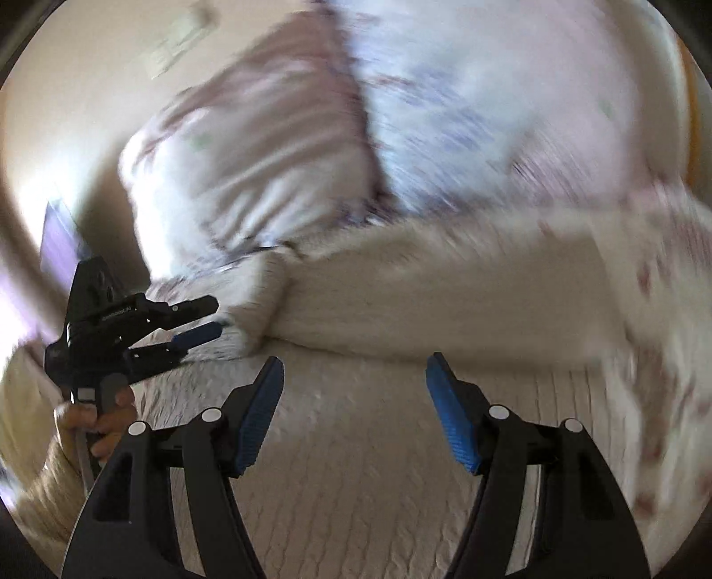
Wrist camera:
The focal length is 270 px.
**distance camera the spot at x=155, y=255
Use inches. Answer in JSON.**
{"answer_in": 16.3}

**Estimate the distance between the camera and the spot at x=422, y=255. Use inches. Answer in JSON.**
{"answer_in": 10.8}

**For this image, determine the depth of the spot at x=340, y=91. Use inches. Answer in JSON.**
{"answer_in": 10.8}

**When you look at this photo, can you tell me which of the two, the spot at x=327, y=294 or the spot at x=244, y=485, is positioned farther away from the camera that took it? Answer in JSON.**
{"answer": "spot at x=327, y=294"}

